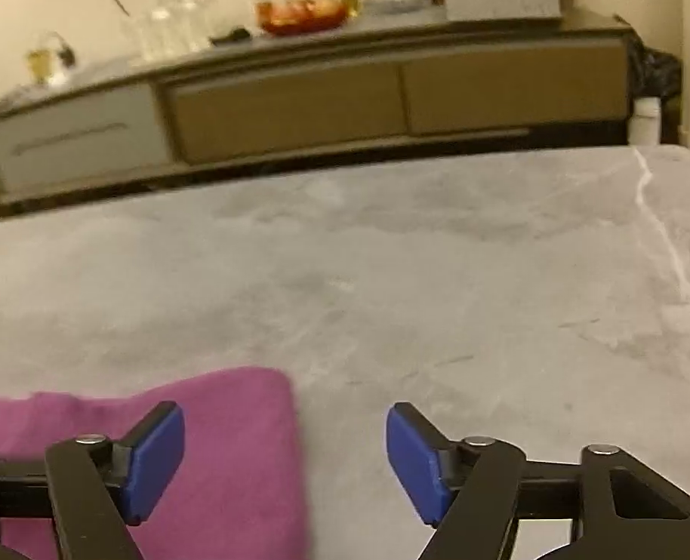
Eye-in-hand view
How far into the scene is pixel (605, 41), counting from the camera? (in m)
1.164
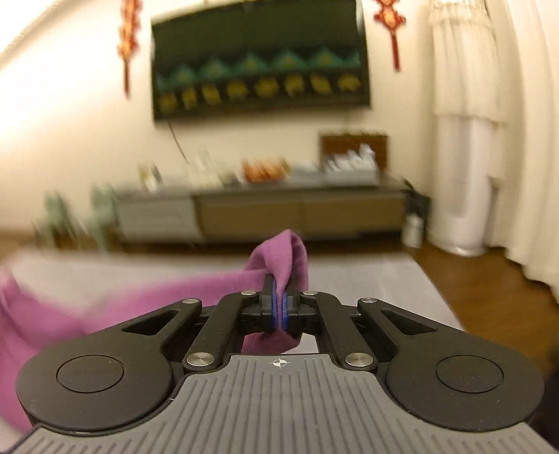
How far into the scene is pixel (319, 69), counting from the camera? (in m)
1.376
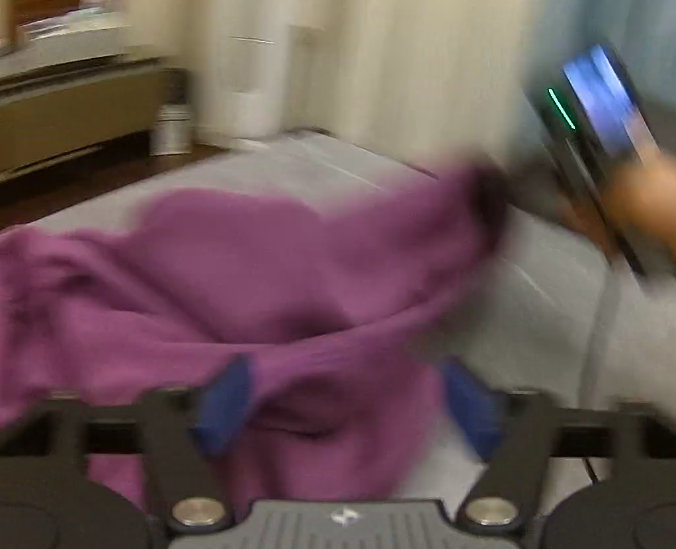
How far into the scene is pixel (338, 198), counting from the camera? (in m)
0.512
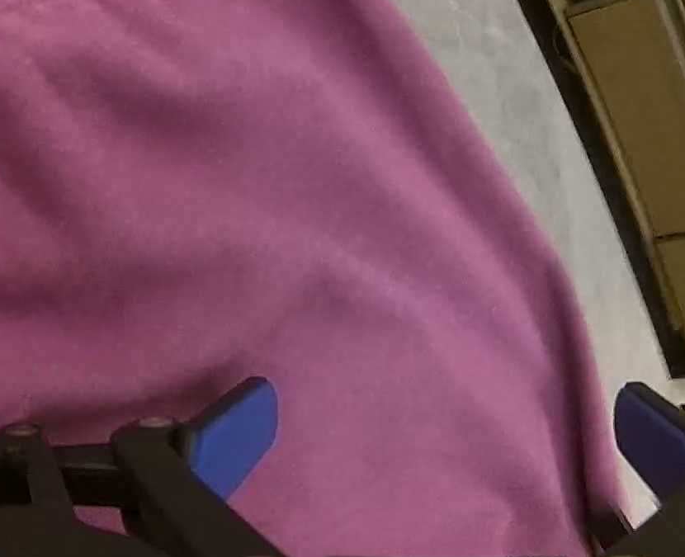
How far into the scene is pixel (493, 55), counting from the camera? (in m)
0.311
